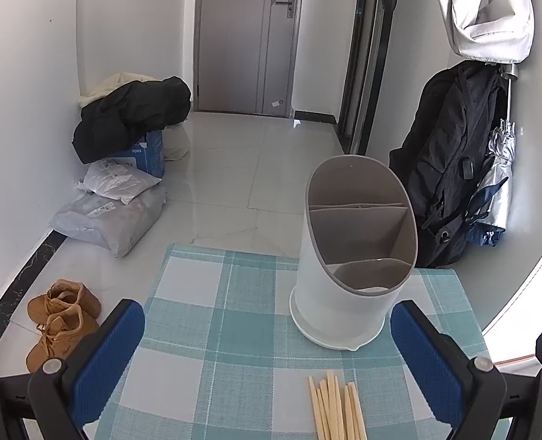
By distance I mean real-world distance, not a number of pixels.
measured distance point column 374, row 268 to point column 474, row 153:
34.5 cm.
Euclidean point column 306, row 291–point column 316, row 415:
12.5 cm.
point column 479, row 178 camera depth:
40.6 cm.
